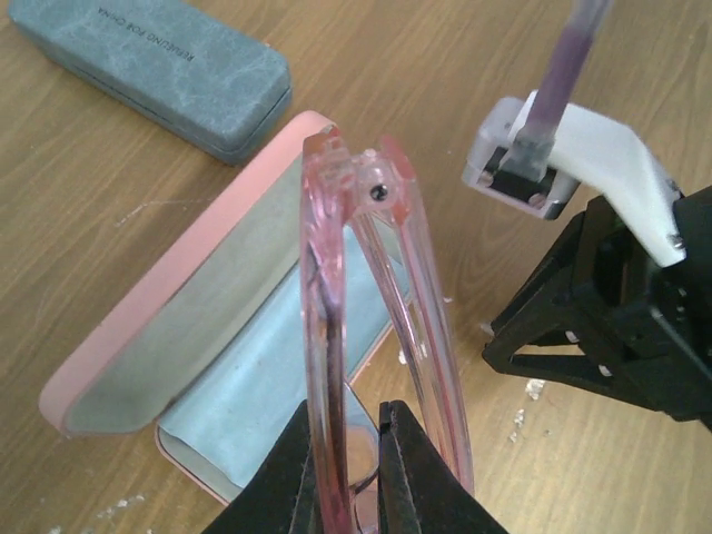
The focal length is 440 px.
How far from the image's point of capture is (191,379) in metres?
0.224

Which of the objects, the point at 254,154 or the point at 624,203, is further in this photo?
the point at 254,154

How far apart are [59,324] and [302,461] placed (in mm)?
225

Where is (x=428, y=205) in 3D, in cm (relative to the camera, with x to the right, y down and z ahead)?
(4.6, -4.1, 27.1)

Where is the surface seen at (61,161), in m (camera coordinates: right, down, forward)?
(-0.177, -0.066, 0.261)

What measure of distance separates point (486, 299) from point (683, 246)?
0.121 metres

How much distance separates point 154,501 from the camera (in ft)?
0.694

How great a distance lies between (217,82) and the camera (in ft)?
0.806

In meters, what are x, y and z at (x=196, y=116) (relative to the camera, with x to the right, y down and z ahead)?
(-0.087, -0.086, 0.239)

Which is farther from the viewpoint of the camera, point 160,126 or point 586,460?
point 160,126

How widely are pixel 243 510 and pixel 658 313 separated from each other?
12.7 centimetres

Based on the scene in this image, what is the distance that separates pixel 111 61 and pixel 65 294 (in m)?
0.134

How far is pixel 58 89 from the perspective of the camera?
27.5 centimetres

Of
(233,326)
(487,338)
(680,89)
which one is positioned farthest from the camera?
(680,89)

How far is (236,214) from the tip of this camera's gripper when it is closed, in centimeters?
10.5

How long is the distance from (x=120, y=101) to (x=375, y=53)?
0.563 ft

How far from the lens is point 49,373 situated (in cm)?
22.5

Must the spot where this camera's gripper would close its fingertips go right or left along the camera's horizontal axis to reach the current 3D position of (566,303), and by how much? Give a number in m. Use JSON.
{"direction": "right", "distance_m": 0.078}

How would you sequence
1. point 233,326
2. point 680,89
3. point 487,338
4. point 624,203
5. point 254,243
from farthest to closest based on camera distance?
point 680,89 → point 487,338 → point 233,326 → point 254,243 → point 624,203

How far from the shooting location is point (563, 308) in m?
0.162

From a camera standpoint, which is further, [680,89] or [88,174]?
[680,89]

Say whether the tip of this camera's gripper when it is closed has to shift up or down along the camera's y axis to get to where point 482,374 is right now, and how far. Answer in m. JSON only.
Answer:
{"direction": "down", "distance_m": 0.023}

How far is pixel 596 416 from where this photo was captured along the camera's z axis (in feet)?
0.788

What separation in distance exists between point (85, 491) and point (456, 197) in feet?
0.842

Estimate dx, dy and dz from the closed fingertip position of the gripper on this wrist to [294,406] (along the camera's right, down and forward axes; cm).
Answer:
(-3.2, 3.6, 13.1)

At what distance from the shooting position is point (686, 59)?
325mm

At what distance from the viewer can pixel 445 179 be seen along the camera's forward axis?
27.8 cm
